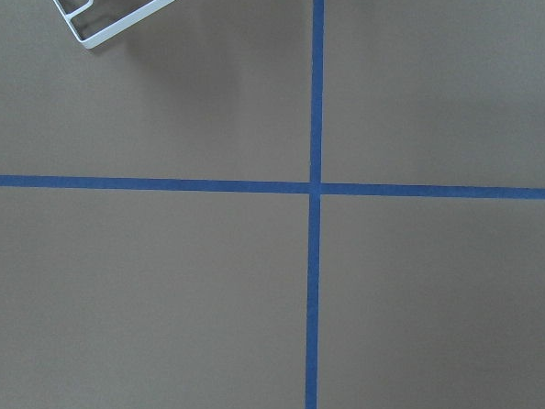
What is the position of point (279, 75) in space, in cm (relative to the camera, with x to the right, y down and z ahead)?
(0.6, -11.4, 37.8)

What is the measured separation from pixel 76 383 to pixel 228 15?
0.348m

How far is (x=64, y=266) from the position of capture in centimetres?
36.9

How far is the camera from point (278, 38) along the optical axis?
1.248 feet

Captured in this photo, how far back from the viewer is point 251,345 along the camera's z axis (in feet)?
1.198

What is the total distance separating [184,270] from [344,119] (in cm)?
19.1

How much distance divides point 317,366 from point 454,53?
299 millimetres

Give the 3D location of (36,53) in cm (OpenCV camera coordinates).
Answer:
(-20.9, -13.4, 37.9)

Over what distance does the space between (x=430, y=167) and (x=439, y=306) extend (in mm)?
121

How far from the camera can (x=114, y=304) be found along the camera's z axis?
1.204 feet

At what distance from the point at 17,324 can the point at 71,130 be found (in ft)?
0.571

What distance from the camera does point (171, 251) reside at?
1.212 feet

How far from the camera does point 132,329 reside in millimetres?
366

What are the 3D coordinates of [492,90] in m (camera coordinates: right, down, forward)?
(0.194, -0.101, 0.379)

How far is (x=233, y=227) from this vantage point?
14.60 inches

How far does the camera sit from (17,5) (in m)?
0.381

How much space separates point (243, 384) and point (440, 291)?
7.40 inches

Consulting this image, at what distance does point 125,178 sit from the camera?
0.373 m
